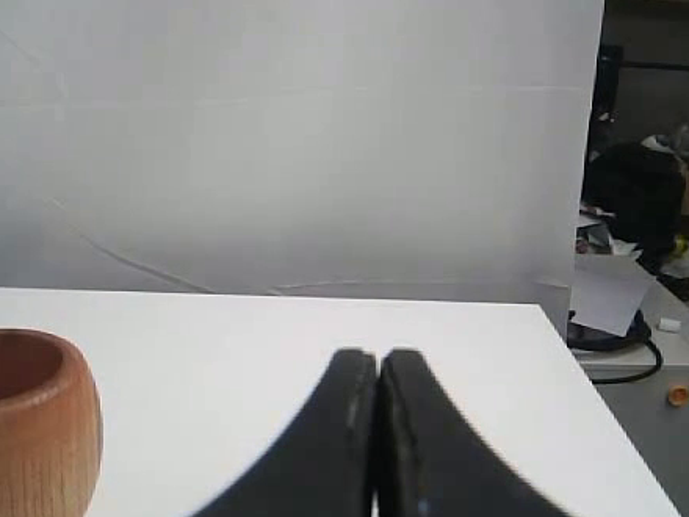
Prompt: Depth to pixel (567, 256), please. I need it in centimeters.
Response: 82.2

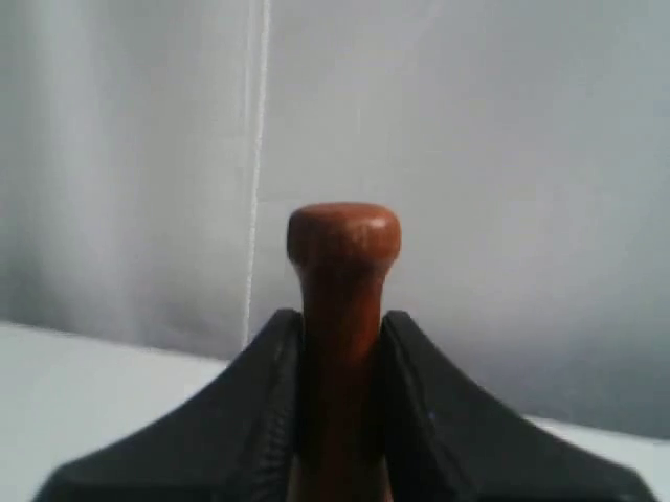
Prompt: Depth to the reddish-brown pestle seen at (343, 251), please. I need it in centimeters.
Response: 10.1

